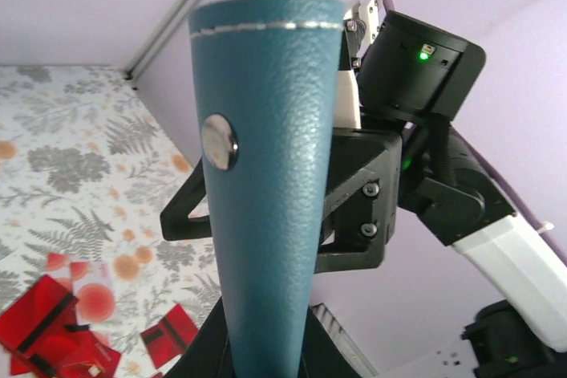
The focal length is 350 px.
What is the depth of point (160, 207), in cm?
64.5
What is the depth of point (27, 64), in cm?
59.9
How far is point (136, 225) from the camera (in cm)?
58.1
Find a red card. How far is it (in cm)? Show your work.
Pixel: (166, 337)
Edge pixels: (149, 353), (191, 319)
Size in pixels = √((191 - 149)² + (353 - 319)²) = 54 px
True size ≈ 8.5 cm
Distance = focal length × true size / size in pixels = 350 × 8.5 / 54 = 55.1 cm
